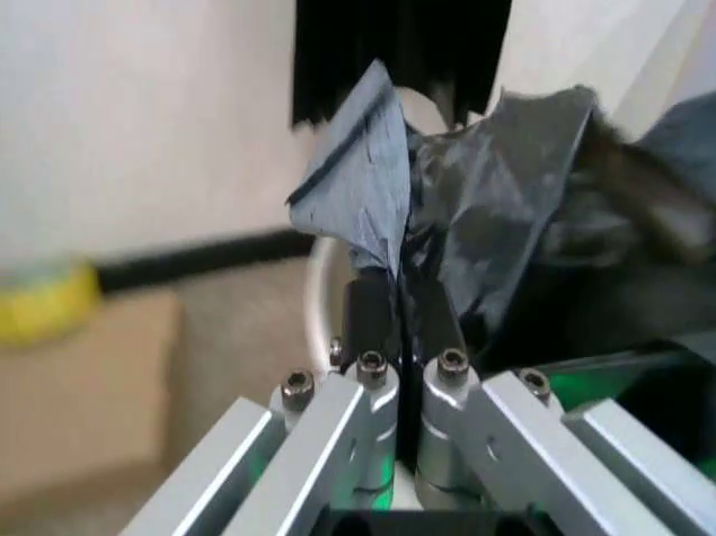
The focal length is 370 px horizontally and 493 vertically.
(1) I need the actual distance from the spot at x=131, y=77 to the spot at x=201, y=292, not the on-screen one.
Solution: 24.3 cm
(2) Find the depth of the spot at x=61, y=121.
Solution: 43.4 cm
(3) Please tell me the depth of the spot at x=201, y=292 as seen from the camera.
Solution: 56.4 cm
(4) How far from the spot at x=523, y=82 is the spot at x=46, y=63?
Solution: 63.7 cm
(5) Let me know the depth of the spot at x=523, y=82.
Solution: 57.2 cm
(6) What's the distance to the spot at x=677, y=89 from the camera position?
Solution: 64.3 cm
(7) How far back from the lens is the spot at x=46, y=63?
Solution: 40.3 cm
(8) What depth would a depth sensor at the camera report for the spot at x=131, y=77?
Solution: 43.1 cm
